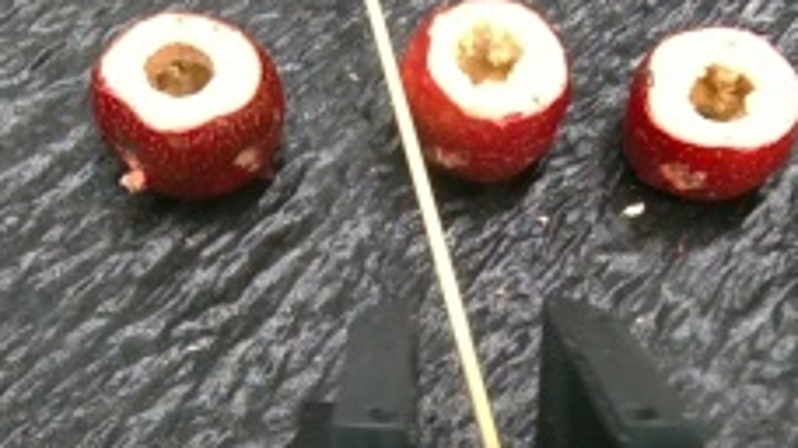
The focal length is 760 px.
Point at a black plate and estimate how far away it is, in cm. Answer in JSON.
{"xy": [54, 344], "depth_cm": 11.7}
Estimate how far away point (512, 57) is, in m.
0.13
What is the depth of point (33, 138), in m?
0.13
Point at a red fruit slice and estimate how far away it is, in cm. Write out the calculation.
Position in the image: (187, 92)
Edges: (92, 105), (281, 105)
Apparent size = 281 - 92 = 189 px
True size ≈ 3.0 cm
Distance = focal length * true size / apparent size = 760 * 3.0 / 189 = 12.1 cm
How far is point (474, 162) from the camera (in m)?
0.13
